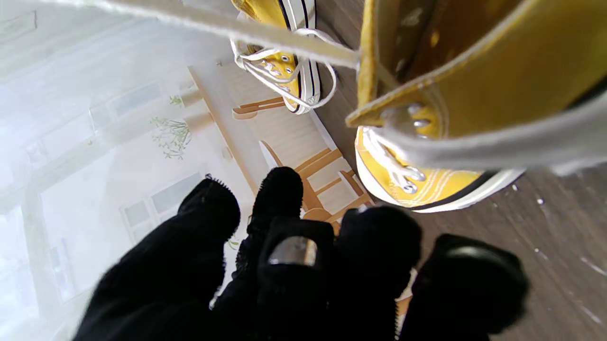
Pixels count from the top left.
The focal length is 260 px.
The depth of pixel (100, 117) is 48.1 centimeters.
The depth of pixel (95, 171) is 45.2 centimeters.
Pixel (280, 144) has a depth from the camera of 45.2 centimeters.
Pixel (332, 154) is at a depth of 43.9 centimeters.
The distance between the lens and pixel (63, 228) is 42.9 centimeters.
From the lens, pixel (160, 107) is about 48.3 centimeters away.
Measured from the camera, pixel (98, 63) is 52.1 centimeters away.
